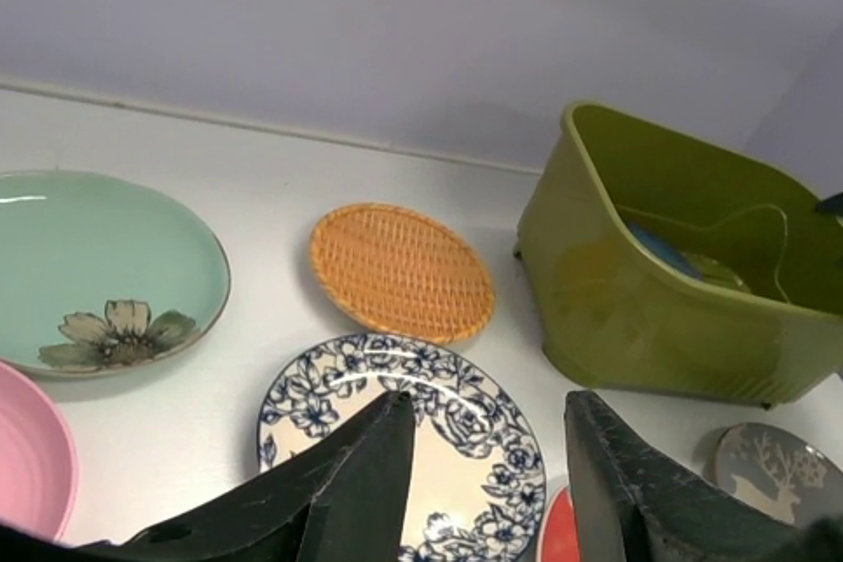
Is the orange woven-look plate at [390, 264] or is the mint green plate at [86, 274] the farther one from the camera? the orange woven-look plate
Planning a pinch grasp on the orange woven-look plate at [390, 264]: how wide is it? 171 mm
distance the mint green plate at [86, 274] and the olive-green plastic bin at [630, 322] 413 mm
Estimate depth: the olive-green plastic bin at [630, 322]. 575 mm
